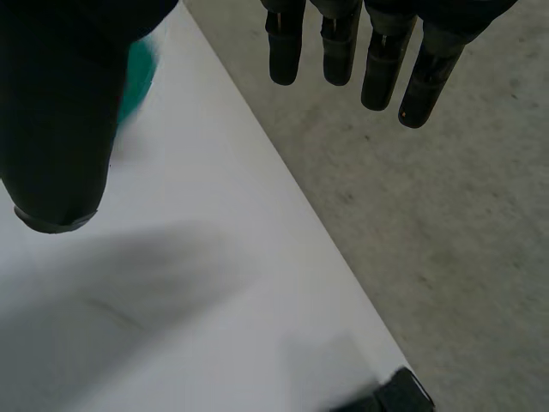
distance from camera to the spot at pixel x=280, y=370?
33.4cm.
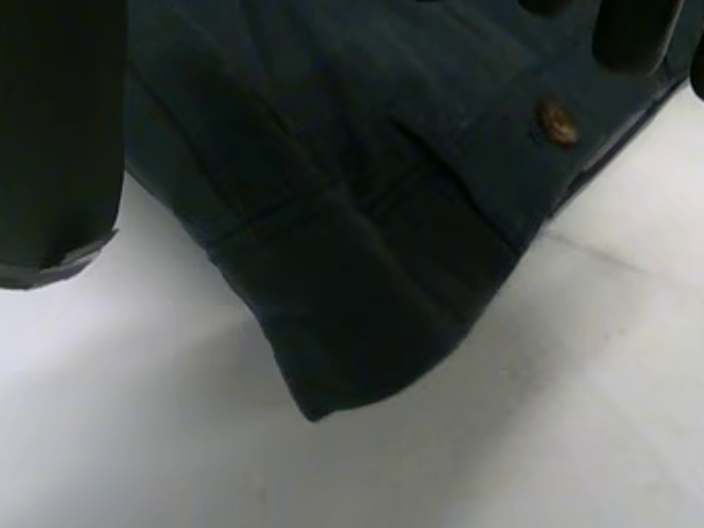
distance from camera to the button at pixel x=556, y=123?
28.5cm.
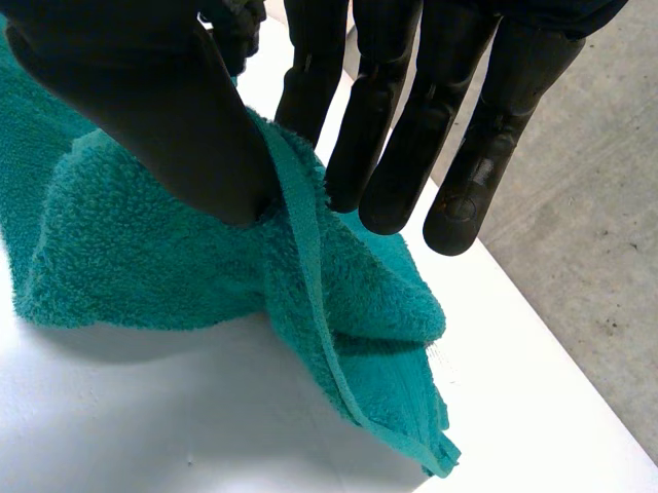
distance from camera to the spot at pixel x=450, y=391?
33.9cm.
